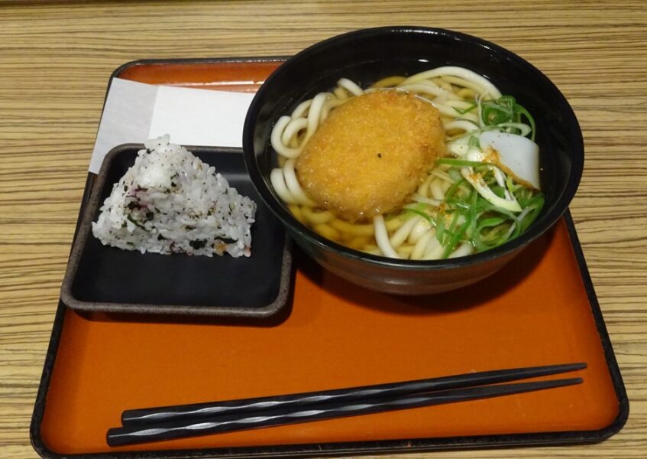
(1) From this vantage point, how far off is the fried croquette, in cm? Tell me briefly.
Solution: The fried croquette lies at roughly 39.6cm from the camera.
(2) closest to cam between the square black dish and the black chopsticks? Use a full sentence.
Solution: In the depth comparison of the square black dish and the black chopsticks, the closer one is the black chopsticks.
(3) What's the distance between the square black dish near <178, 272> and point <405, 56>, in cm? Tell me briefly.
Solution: Straight-line distance, the square black dish near <178, 272> to point <405, 56>: 17.2cm.
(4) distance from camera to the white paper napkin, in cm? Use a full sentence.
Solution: In camera coordinates, the white paper napkin has a depth of 48.5cm.
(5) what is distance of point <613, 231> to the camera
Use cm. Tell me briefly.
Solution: Along the camera's viewing axis, point <613, 231> is 44.0cm out.
